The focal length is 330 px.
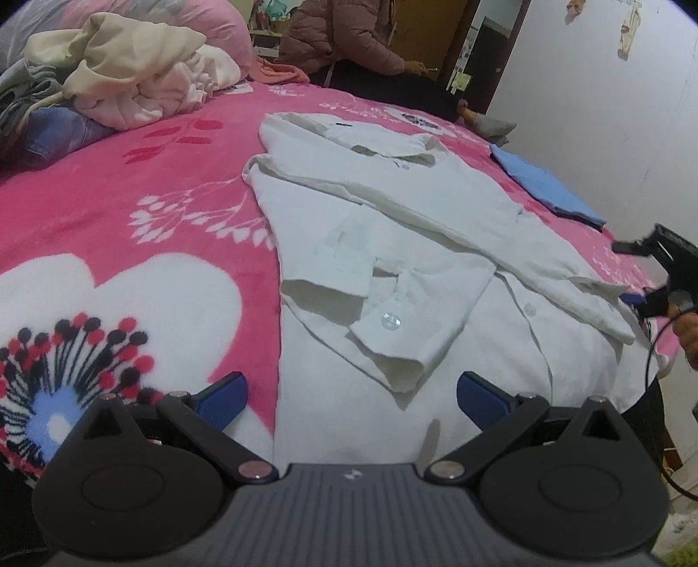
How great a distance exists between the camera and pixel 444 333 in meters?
0.182

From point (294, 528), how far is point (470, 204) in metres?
0.400

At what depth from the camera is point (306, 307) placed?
18.3 cm

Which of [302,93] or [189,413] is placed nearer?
[189,413]

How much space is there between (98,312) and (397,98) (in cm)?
112.8

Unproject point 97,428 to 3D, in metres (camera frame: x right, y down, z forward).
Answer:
(-0.072, 0.037, 0.066)

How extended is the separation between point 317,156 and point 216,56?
43.3 cm

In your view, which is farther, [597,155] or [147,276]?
[597,155]

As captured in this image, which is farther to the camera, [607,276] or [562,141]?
[562,141]

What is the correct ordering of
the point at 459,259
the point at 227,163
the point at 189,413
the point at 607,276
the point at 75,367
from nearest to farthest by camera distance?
1. the point at 189,413
2. the point at 75,367
3. the point at 459,259
4. the point at 227,163
5. the point at 607,276

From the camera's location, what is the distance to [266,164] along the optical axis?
302mm

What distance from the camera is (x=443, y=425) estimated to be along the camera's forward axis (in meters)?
0.160

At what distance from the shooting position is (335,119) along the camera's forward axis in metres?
0.555

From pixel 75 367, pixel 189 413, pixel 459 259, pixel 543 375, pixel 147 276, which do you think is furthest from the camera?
pixel 459 259

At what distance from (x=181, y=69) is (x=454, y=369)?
55.7 centimetres

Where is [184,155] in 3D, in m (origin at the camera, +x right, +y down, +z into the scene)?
(-0.191, -0.166, 0.313)

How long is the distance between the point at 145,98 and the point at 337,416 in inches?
21.56

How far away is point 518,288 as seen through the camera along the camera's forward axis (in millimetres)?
261

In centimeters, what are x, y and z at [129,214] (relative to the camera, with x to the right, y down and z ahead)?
(-17.6, -6.8, 20.8)

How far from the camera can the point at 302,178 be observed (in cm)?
29.5

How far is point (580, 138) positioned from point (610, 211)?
426 millimetres

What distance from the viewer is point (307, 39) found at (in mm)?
805

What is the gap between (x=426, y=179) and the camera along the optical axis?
403 mm
